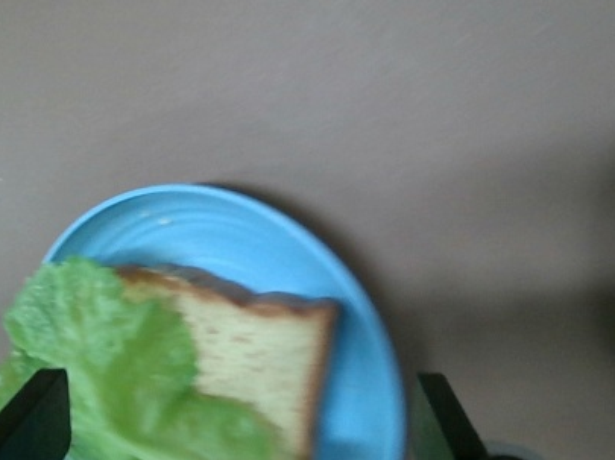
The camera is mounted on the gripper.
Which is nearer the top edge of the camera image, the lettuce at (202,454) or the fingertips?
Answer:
The fingertips are nearer the top of the camera image than the lettuce at (202,454).
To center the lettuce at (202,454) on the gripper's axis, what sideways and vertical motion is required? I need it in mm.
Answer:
Go 25 mm left and 76 mm down.
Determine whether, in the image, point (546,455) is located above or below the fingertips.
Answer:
In the image, point (546,455) is below the fingertips.
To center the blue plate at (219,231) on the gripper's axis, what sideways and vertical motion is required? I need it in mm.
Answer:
Go 20 mm left and 17 mm up.
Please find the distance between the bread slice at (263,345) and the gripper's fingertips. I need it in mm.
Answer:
106 mm.
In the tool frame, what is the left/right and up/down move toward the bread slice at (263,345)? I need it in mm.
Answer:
You'd move 1 mm right and 31 mm down.
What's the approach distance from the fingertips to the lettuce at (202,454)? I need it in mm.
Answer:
88 mm forward.
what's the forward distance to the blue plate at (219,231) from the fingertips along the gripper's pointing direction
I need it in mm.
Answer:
122 mm.
